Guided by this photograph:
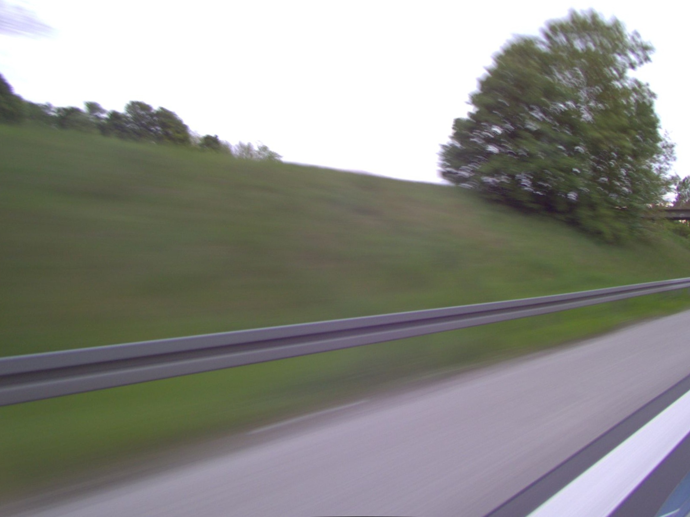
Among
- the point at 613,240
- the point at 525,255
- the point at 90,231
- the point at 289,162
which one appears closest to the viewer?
the point at 90,231

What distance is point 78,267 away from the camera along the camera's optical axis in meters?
7.31

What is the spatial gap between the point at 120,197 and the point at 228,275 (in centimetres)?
324

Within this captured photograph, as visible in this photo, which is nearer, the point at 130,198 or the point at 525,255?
the point at 130,198

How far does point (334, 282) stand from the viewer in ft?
31.1

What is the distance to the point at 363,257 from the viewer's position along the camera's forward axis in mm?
11073

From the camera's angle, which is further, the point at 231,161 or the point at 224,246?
the point at 231,161

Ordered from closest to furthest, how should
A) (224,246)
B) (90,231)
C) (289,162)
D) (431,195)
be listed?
(90,231)
(224,246)
(289,162)
(431,195)

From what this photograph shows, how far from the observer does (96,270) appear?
7.41 meters

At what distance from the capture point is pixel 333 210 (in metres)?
13.4

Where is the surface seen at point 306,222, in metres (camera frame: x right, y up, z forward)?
(-1.03, 0.95, 11.81)

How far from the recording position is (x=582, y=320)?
856 centimetres

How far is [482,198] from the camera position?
23659 millimetres

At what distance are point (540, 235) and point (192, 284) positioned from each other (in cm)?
1758

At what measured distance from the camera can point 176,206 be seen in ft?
33.4

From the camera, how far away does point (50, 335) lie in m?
5.93

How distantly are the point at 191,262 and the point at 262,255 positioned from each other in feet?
5.09

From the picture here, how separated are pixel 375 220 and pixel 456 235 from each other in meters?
3.39

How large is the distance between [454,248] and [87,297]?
10.4 metres

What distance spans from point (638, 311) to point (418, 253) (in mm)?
5702

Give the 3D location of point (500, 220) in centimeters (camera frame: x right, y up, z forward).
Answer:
(786, 183, 2119)

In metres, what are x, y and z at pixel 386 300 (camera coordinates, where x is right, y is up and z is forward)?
(0.90, -0.86, 9.07)

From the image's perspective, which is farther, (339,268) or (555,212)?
(555,212)
